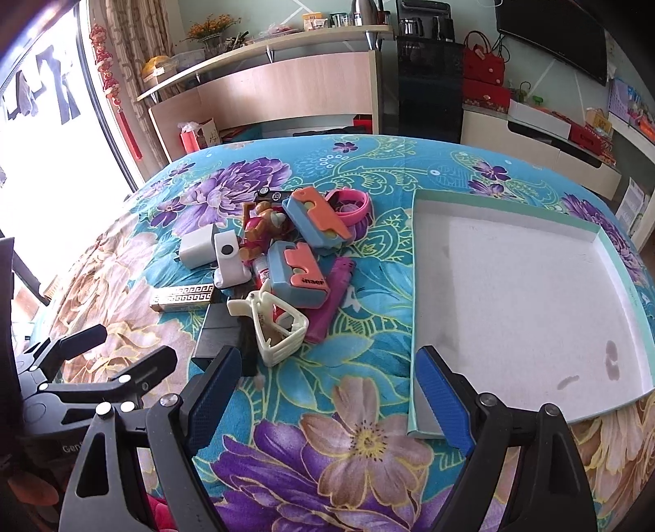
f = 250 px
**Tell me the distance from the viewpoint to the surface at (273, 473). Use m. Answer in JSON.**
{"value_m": 0.121}

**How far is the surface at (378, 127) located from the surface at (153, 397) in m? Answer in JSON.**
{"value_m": 1.091}

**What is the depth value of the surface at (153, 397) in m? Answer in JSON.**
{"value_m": 0.157}

